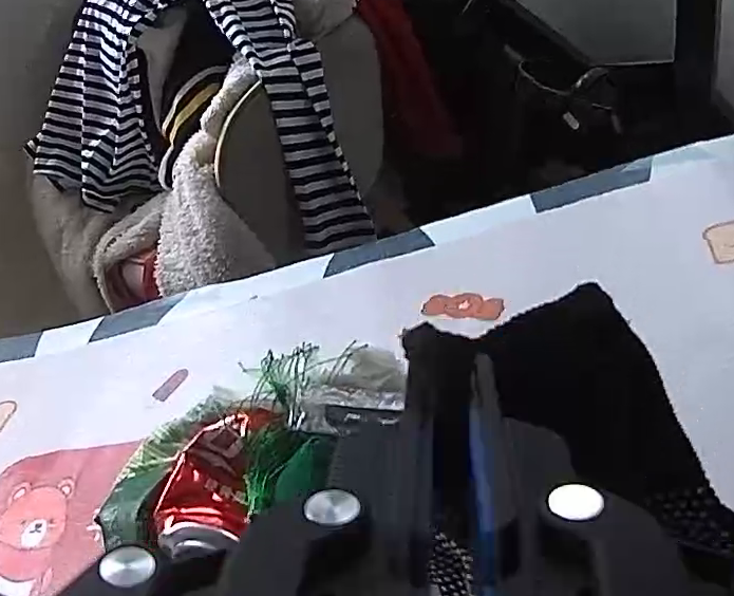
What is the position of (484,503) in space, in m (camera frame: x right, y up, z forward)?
(0.015, -0.027, 0.082)

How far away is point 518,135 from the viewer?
103.2cm

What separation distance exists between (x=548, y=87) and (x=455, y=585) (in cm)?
74.1

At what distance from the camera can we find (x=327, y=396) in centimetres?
33.1

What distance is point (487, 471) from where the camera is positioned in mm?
87

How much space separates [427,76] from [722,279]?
0.644 m

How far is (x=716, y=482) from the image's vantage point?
259 mm

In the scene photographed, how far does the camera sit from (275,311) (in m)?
0.529

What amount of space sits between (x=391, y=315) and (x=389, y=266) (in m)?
0.063

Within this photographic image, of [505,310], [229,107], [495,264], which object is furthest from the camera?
[229,107]

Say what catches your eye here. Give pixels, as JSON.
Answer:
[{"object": "black glove", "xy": [582, 367]}]

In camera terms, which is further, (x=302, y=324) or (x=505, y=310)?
(x=302, y=324)

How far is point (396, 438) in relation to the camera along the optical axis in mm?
100

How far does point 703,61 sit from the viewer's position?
75.8cm

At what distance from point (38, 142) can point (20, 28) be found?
0.269 metres

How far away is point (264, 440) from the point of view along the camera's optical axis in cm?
32.7

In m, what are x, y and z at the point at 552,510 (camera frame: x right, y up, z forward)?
(0.023, -0.027, 0.077)

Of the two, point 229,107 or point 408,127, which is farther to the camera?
point 408,127
